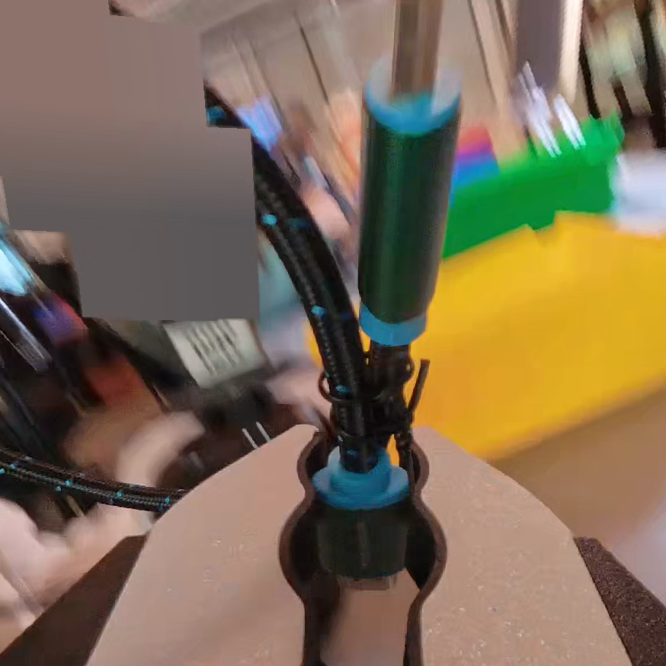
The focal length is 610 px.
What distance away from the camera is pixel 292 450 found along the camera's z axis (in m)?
0.115

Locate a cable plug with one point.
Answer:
(360,533)

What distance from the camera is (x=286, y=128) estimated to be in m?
5.373

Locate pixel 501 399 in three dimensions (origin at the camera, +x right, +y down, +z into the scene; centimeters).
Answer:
(12.7, 5.4, 44.6)

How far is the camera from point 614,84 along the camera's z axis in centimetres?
456.5

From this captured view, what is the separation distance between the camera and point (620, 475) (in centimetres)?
37.2

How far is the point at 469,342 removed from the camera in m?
0.426

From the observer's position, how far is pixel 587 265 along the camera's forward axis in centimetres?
60.2

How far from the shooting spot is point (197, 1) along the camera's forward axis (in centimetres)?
557.5

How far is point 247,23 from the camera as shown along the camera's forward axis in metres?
5.698

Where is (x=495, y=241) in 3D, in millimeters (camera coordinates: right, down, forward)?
(245, -118, 939)
